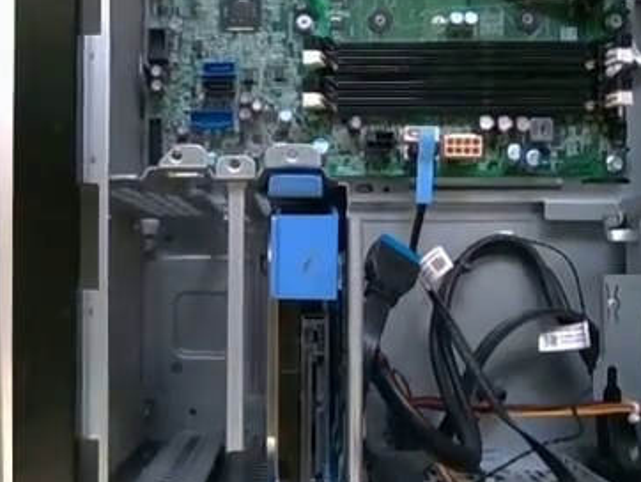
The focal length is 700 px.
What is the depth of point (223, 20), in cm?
36.3
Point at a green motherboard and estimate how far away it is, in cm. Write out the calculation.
Position in the image: (344, 20)
Opposite edges: (149, 15), (624, 15)
Size in the image = 624 - 149 = 475 px
True size ≈ 24.4 cm
Depth = focal length · true size / size in the image = 700 · 24.4 / 475 = 36.0 cm
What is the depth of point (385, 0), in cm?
36.1
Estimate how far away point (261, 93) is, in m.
0.363
